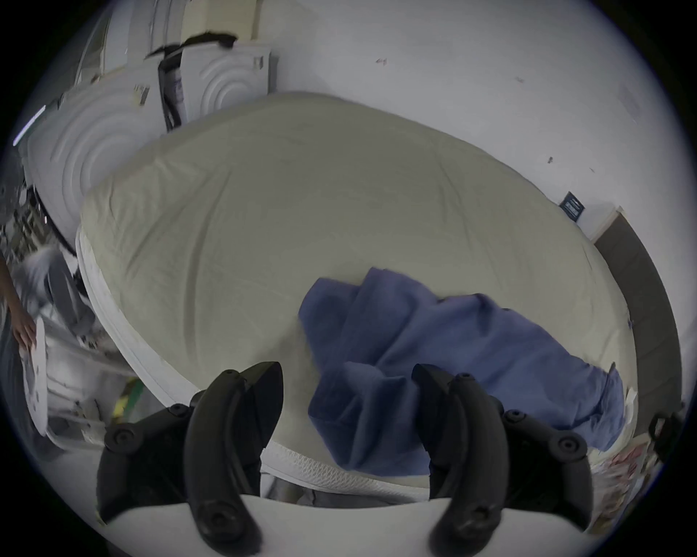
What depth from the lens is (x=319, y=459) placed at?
0.101 meters

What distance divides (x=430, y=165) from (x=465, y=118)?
733 mm

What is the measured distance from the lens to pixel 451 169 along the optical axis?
39.2 cm

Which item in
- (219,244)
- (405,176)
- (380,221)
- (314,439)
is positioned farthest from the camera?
(405,176)

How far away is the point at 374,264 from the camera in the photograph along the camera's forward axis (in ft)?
0.644

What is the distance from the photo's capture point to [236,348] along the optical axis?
13.2 centimetres

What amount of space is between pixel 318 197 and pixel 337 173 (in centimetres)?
7.2

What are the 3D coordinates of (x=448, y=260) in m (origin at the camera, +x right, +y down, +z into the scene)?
(0.114, -0.021, 0.219)

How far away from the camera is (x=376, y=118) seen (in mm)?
568

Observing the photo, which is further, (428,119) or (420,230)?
(428,119)

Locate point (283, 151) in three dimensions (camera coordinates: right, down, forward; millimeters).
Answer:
(-114, -222, 303)

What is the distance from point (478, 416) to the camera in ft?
0.156

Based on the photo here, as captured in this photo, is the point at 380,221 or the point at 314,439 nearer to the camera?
the point at 314,439

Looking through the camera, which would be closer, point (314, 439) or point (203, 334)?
point (314, 439)

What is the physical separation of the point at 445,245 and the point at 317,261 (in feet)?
0.517

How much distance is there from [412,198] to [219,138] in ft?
1.422

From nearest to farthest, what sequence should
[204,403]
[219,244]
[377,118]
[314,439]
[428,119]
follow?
1. [204,403]
2. [314,439]
3. [219,244]
4. [377,118]
5. [428,119]

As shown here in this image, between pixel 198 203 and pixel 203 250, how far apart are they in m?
0.092

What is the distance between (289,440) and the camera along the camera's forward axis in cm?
10.5

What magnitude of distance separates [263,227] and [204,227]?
0.071 m

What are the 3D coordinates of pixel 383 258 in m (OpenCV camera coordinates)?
(0.035, -0.021, 0.203)

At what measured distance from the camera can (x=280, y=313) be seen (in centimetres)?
15.3

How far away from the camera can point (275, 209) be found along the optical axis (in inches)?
8.54
